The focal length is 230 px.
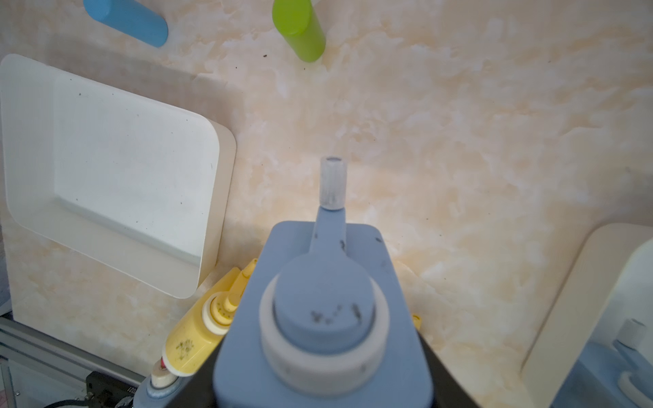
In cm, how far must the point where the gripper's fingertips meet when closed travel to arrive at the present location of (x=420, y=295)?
17.9

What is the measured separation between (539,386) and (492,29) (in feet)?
0.970

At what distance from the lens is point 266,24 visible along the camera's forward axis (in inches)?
8.65

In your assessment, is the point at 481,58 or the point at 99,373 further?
the point at 99,373

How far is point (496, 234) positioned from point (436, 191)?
0.215 feet

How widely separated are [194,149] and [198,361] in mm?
195

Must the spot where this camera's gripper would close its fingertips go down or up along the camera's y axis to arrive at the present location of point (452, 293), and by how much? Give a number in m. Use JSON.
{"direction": "down", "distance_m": 0.040}

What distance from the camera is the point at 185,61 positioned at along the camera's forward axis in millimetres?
242

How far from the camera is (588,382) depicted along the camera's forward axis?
177 millimetres

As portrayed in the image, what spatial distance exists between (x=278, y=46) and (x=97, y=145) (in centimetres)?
25.2

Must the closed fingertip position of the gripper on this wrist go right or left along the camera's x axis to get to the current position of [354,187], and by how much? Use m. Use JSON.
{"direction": "right", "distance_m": 0.035}

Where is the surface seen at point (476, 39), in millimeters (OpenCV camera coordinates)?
(130, -121, 188)

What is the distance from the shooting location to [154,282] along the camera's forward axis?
10.10 inches

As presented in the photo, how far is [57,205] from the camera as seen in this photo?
307 mm

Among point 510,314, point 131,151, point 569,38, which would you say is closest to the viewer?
point 569,38

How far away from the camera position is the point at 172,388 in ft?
0.781

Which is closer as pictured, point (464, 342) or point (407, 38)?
point (407, 38)

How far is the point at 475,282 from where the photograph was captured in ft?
0.726

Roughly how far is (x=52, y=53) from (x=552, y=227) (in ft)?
1.846

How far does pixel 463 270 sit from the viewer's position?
222 millimetres

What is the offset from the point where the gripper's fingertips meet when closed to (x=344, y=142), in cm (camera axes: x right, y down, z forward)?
(2.4, -10.0, 12.9)

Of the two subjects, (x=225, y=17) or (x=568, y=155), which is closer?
(x=568, y=155)

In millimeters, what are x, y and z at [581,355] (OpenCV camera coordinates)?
(208, 119, 181)

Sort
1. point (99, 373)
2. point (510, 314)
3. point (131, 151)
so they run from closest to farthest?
point (510, 314)
point (131, 151)
point (99, 373)

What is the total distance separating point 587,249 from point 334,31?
0.931 ft

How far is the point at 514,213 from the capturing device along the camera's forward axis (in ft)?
0.670

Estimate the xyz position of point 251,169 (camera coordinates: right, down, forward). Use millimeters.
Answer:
(-73, -27, 248)
